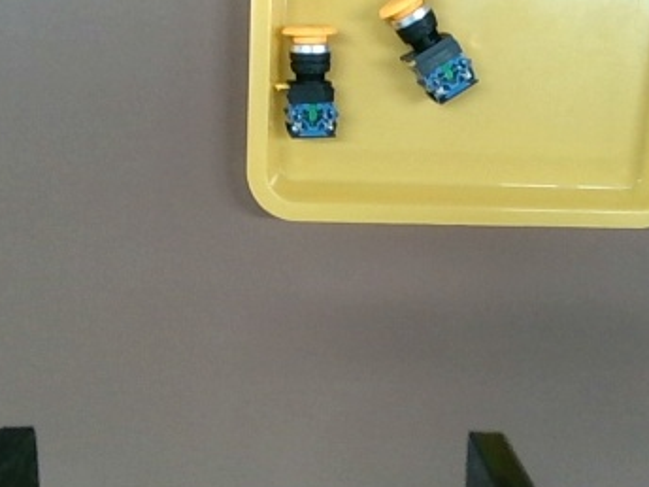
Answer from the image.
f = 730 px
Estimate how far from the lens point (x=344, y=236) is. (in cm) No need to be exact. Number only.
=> 57
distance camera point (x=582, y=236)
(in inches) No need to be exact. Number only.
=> 23
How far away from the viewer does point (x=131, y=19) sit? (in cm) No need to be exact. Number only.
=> 51
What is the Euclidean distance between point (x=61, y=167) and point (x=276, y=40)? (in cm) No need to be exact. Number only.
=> 18
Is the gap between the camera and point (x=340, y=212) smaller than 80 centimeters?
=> yes
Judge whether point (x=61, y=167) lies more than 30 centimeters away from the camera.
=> yes
